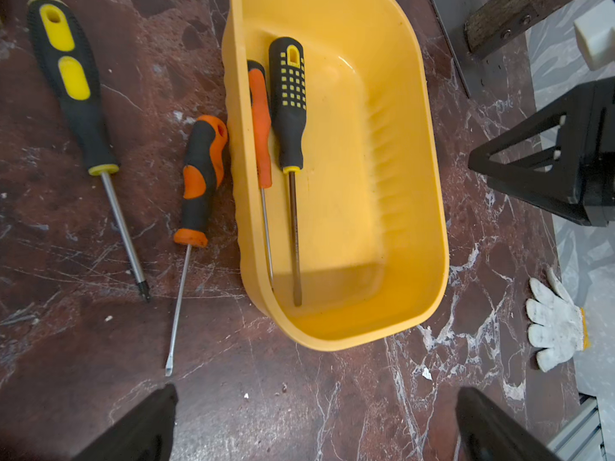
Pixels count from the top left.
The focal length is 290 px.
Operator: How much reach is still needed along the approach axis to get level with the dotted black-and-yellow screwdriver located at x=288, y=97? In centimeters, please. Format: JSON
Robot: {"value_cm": 17.0}
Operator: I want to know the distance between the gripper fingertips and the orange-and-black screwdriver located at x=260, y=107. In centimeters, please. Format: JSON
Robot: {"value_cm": 17.8}
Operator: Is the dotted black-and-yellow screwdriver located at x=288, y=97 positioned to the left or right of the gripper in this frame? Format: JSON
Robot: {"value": "left"}
